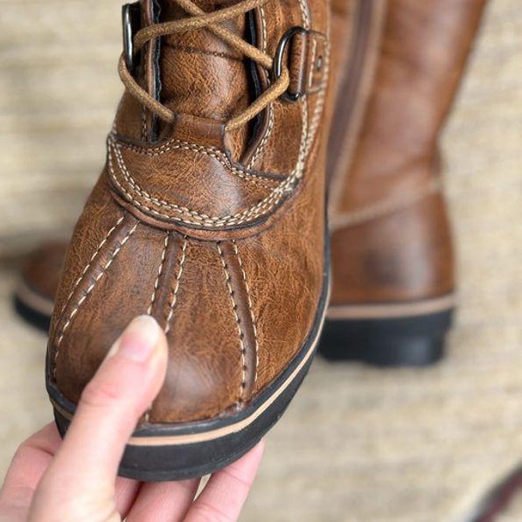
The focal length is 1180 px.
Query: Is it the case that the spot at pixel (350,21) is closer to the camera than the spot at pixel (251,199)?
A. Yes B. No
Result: B. No
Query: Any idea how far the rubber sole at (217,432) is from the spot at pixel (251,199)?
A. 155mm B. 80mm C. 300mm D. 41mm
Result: B. 80mm
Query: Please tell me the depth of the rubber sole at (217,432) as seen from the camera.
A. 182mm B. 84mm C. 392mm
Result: C. 392mm
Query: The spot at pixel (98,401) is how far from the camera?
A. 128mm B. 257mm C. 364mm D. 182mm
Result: C. 364mm
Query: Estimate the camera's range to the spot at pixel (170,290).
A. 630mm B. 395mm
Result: B. 395mm
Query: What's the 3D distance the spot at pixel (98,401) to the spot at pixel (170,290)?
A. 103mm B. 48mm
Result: B. 48mm
